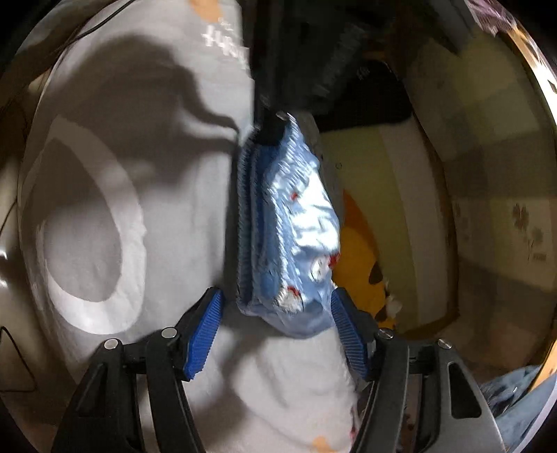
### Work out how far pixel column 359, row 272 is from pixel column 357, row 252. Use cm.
about 7.0 centimetres

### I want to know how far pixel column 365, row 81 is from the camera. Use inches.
about 40.3 inches

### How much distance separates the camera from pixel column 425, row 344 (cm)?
about 5.7 centimetres

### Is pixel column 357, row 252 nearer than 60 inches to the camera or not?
yes

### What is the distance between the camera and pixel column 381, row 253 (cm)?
about 124.6 centimetres

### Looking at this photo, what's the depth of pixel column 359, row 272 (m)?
about 0.680 metres

